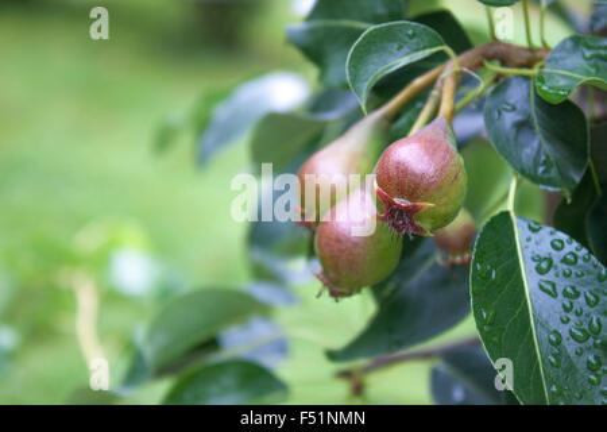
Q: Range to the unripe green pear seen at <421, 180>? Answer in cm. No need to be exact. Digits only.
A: 33
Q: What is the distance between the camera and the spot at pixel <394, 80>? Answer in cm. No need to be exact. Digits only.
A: 40
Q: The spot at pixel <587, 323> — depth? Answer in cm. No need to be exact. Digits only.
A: 35
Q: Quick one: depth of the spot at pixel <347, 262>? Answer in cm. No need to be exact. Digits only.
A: 36
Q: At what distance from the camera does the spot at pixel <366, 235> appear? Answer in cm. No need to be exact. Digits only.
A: 35
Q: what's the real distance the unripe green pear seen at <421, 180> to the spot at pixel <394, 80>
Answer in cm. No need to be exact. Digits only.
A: 8
